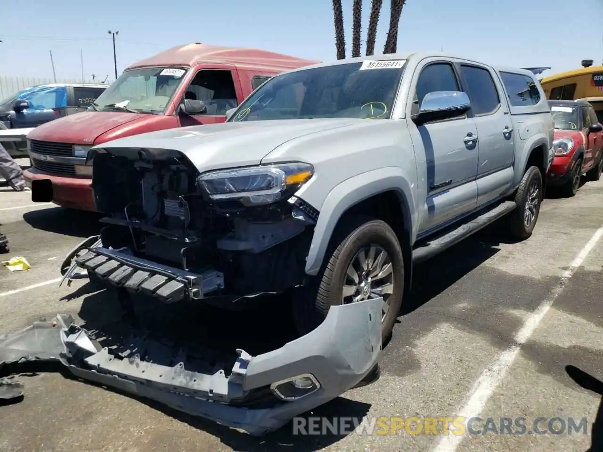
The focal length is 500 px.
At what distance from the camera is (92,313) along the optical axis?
399cm

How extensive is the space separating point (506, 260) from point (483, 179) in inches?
49.9

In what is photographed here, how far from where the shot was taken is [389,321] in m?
3.34

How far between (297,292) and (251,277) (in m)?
0.29

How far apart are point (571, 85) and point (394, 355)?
590 inches

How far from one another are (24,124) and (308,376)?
12146 millimetres

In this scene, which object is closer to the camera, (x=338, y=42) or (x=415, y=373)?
(x=415, y=373)

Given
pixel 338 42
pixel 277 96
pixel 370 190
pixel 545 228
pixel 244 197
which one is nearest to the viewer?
pixel 244 197

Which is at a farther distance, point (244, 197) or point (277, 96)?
point (277, 96)

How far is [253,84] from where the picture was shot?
7809 millimetres

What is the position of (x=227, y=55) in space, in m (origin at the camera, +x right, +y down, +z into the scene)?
(-1.14, -2.63, 7.77)

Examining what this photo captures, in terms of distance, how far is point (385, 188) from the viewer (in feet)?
10.4

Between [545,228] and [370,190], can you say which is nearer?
[370,190]

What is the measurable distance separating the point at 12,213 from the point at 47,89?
6101 mm

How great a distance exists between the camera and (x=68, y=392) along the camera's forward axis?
295 cm

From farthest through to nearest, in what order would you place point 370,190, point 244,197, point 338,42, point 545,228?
point 338,42
point 545,228
point 370,190
point 244,197

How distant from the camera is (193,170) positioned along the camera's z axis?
2.69 metres

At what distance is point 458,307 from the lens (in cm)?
422

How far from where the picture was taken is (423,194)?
3.64 m

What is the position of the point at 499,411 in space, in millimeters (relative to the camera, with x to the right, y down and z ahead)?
(1094, 1027, 2787)

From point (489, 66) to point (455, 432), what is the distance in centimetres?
403

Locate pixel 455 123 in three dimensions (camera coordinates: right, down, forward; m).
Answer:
(1.27, -0.85, 4.17)

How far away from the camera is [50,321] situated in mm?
3637
